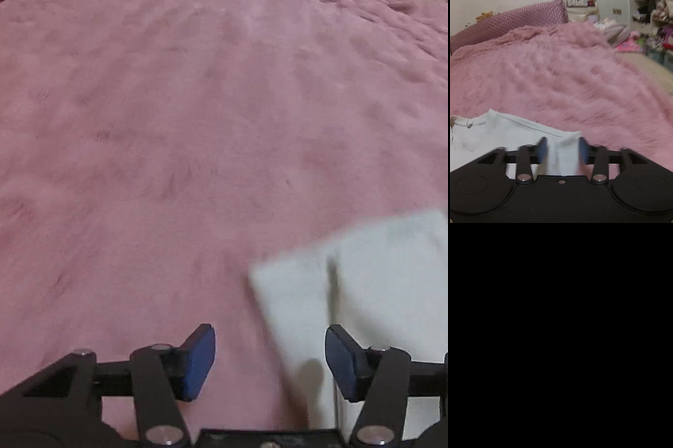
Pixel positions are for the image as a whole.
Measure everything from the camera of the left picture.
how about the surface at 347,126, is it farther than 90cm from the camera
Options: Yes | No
No
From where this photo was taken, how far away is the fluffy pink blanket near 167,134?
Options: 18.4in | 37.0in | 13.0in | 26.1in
13.0in
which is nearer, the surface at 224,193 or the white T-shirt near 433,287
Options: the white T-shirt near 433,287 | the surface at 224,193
the white T-shirt near 433,287
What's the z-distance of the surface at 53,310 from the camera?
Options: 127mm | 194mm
194mm
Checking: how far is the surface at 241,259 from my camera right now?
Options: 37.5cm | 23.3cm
23.3cm
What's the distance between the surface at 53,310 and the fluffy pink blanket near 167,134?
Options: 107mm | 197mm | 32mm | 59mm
197mm
